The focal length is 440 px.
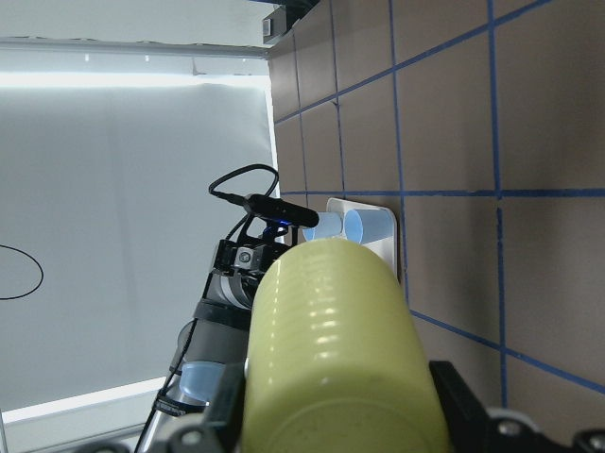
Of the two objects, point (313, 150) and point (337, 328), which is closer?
point (337, 328)

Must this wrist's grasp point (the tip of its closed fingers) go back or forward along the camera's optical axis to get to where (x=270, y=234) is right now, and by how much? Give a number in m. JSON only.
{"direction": "forward", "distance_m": 0.314}

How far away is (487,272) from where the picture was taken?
0.679 m

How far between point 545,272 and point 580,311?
0.211 ft

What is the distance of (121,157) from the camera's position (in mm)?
1787

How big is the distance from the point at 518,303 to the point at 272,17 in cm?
113.0

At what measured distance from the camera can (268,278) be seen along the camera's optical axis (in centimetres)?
17.5

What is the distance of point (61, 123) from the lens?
5.524ft

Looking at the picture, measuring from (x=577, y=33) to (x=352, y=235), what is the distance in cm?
52.1

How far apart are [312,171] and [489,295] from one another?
680 mm

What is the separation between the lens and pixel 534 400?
2.043 ft

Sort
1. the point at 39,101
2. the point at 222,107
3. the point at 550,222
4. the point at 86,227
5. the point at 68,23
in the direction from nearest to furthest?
the point at 550,222
the point at 68,23
the point at 39,101
the point at 86,227
the point at 222,107

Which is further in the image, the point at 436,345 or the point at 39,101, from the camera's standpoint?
the point at 39,101

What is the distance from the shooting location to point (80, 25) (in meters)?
1.326

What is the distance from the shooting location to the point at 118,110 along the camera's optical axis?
1.754 meters

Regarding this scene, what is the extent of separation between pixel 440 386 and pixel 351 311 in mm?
37

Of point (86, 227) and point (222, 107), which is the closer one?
point (86, 227)

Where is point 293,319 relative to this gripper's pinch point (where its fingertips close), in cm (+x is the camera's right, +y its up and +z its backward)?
(-1.5, 2.9, 2.5)

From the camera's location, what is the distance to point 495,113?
24.75 inches

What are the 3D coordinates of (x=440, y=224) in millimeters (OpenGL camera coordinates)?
(237, 4, -765)

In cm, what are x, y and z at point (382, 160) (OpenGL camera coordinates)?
(16.2, 13.6, -91.2)

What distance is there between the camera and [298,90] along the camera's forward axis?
1272 mm

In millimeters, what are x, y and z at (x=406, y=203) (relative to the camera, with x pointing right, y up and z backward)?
(199, 45, -852)

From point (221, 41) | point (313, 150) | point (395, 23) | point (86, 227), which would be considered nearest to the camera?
point (395, 23)

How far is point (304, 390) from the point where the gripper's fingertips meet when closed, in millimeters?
54

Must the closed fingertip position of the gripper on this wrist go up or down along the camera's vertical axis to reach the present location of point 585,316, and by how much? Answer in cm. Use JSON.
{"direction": "down", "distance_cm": 5.3}

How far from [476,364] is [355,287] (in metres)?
0.666
